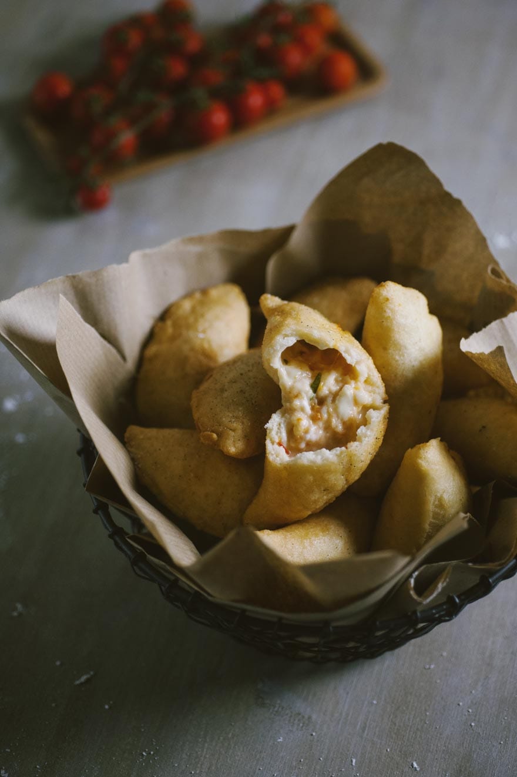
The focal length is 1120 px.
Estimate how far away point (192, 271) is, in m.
0.574
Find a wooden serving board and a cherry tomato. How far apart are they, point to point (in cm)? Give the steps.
Wooden serving board: pixel (268, 123), depth ≈ 74.2 cm
Cherry tomato: pixel (115, 140), depth ≈ 71.0 cm
Gap in the image plane ≈ 10.0 cm
Depth gap = 74.2 - 71.0 = 3.2 cm
Total distance = sqrt(gap in the image plane^2 + depth gap^2) = sqrt(10.0^2 + 3.2^2) = 10.5 cm
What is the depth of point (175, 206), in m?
0.712
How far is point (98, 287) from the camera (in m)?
0.542
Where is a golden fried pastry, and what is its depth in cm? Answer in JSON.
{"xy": [314, 413], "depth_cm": 49.9}
